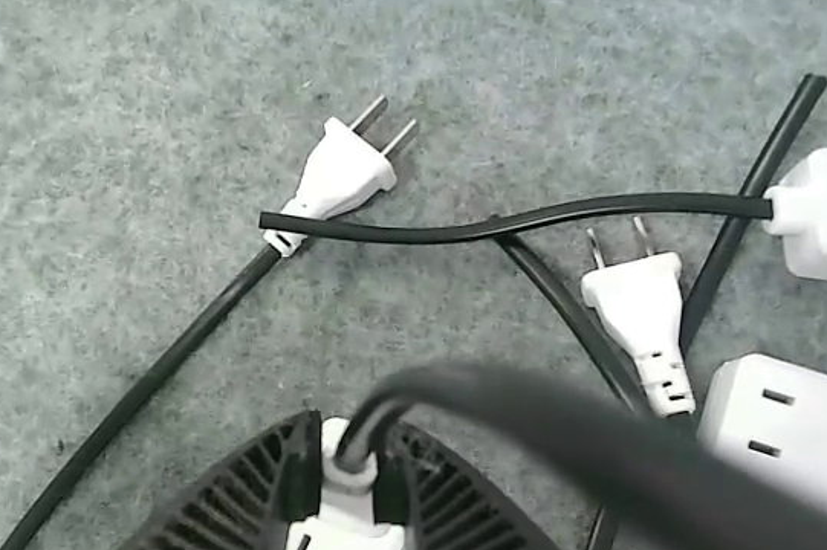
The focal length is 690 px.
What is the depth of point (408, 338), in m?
0.19
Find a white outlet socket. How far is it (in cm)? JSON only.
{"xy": [789, 423], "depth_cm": 15.3}
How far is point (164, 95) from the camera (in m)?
0.22
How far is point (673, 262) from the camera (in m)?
0.17
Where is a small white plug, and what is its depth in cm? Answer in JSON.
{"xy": [820, 202], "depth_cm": 16.2}
